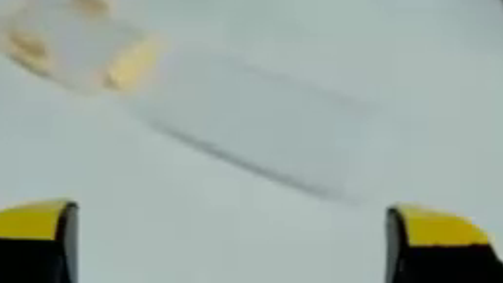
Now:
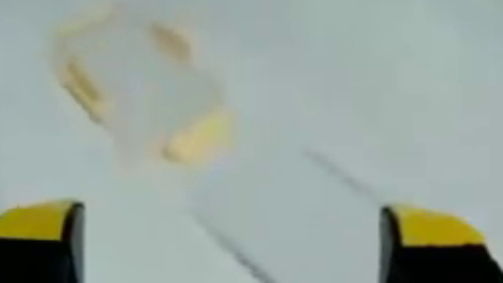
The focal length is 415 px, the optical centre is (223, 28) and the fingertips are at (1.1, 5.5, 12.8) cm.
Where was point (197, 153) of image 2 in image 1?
[133, 77]
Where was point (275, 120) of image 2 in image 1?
[194, 43]
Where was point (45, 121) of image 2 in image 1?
[0, 87]
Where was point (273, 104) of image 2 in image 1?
[189, 33]
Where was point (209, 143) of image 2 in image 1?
[142, 69]
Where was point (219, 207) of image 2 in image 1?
[165, 113]
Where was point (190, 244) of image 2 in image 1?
[147, 143]
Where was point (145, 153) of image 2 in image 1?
[89, 88]
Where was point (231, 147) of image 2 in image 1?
[160, 68]
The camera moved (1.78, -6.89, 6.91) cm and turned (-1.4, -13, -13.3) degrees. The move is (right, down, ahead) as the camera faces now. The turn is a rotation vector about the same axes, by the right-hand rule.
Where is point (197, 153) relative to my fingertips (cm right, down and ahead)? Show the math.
In image 1: (133, 77)
Lens distortion: small
Corrected for the turn = (133, 77) rotated by (1.4, 13, 13.3) degrees = (220, 55)
Parallax in y = 55 - 153 = -98 px
Pixels from centre = 55 - 28 = 27 px
Depth = (focal length · move down - pixels from centre · move ahead) / parallax = (415 · (-6.89) - 27 · 6.91) / (-98) = (-2859.35 - 186.57) / (-98) = -3045.92 / (-98) = 31.1 cm
Right of the camera ≈ -2.0 cm
Down from the camera ≈ 9.7 cm
From the fingertips = (right, down, depth) - fingertips = (-2.0, 9.7, 31.1) - (1.1, 5.5, 12.8) = (-3.1, 4.2, 18.3) cm
Between the fingers? no
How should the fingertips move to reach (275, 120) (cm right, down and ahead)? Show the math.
In image 1: (194, 43)
Lens distortion: small
Corrected for the turn = (194, 43) rotated by (1.4, 13, 13.3) degrees = (286, 37)
Parallax in y = 37 - 120 = -83 px
Pixels from centre = 37 - 28 = 9 px
Depth = (focal length · move down - pixels from centre · move ahead) / parallax = (415 · (-6.89) - 9 · 6.91) / (-83) = (-2859.35 - 62.19) / (-83) = -2921.54 / (-83) = 35.2 cm
Right of the camera ≈ 4.6 cm
Down from the camera ≈ 8.0 cm
From the fingertips = (right, down, depth) - fingertips = (4.6, 8.0, 35.2) - (1.1, 5.5, 12.8) = (3.5, 2.5, 22.4) cm
Between the fingers? no
